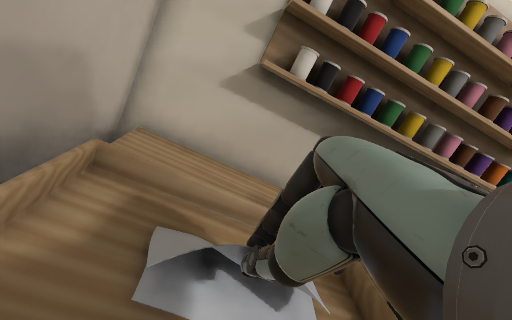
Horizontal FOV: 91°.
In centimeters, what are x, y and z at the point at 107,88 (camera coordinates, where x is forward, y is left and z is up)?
(32.9, 19.3, 9.3)

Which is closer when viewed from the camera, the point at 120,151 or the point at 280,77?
the point at 120,151

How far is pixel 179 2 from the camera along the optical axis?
14.98 inches

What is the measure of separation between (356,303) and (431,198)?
0.762 ft

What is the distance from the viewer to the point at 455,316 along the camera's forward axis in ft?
0.154

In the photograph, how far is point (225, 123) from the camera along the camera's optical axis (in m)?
0.447

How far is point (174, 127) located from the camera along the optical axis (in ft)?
1.444

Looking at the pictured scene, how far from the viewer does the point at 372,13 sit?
37.9 centimetres

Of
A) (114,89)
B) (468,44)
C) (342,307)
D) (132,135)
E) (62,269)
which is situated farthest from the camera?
(468,44)

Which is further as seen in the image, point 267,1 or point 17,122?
point 267,1

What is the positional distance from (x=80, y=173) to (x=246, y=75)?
28.6cm

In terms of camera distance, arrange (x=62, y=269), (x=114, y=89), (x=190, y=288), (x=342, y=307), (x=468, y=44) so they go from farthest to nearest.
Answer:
(x=468, y=44) → (x=114, y=89) → (x=342, y=307) → (x=190, y=288) → (x=62, y=269)

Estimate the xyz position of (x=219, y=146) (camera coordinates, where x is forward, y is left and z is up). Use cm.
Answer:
(45.9, 6.6, 2.5)

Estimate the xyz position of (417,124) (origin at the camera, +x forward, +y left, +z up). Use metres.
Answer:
(0.437, -0.279, 0.061)

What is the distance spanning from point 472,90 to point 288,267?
1.681ft

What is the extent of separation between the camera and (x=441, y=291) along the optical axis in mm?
51

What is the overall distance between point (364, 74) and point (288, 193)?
1.220ft

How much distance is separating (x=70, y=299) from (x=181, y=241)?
0.064 m

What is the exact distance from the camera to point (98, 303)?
0.138 metres

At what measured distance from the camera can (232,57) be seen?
413mm

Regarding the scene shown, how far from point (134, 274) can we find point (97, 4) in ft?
0.779

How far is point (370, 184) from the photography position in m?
0.078
